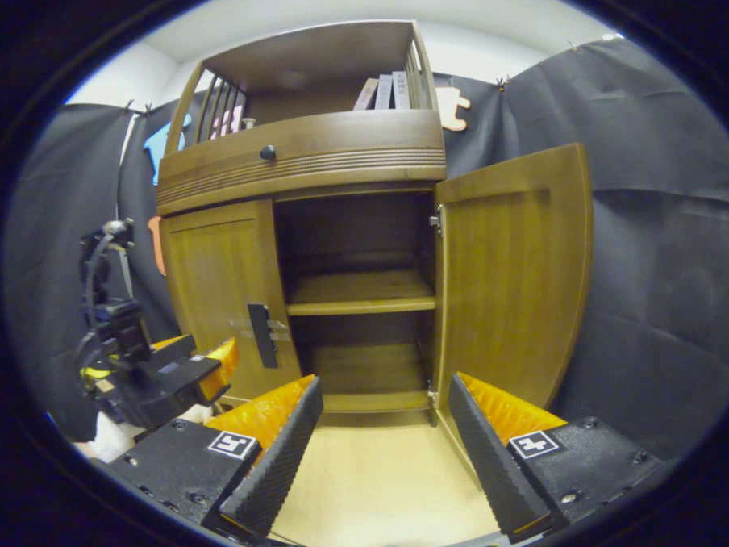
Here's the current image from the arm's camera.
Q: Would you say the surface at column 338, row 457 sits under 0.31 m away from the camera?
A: no
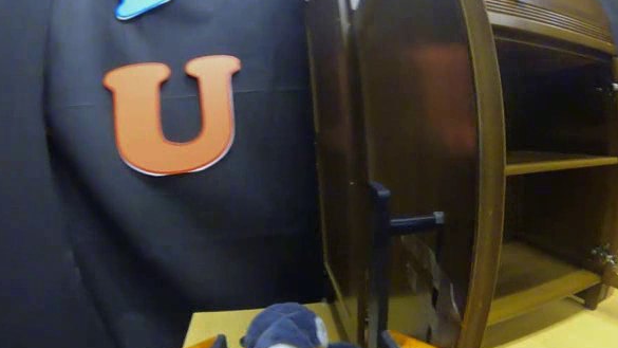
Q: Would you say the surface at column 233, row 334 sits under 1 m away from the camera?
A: yes
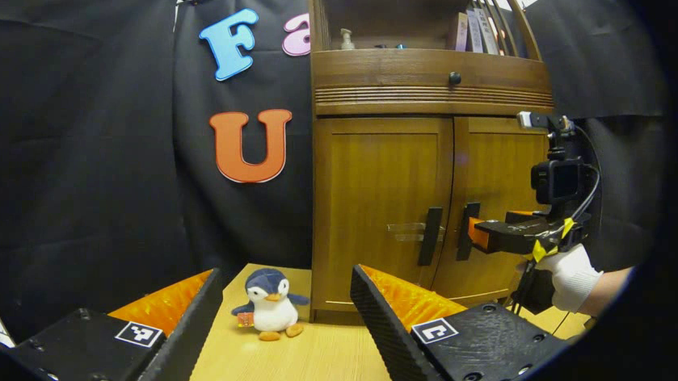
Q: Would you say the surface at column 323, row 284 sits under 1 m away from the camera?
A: yes
